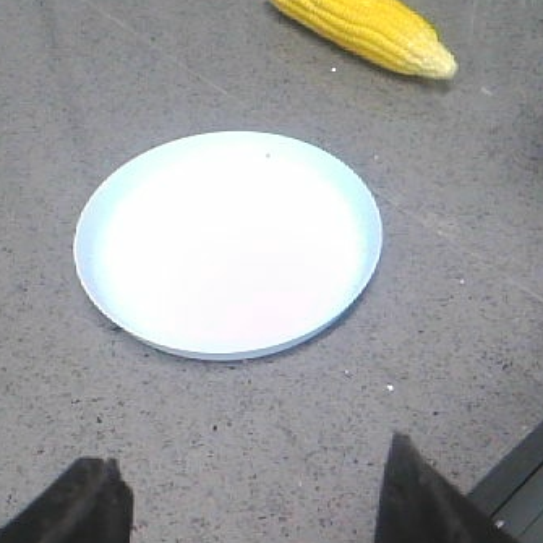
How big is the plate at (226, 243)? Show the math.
True size ~ 18.0 cm
Edges: (75, 245), (380, 245)
Apparent size = 380 - 75 = 305 px
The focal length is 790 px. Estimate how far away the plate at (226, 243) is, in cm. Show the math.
Depth = focal length * true size / apparent size = 790 * 18.0 / 305 = 46.6 cm
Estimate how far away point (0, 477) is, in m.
0.401
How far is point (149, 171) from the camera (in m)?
0.520
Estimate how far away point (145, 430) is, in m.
0.413
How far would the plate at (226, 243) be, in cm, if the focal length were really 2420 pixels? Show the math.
Depth = focal length * true size / apparent size = 2420 * 18.0 / 305 = 142.8 cm
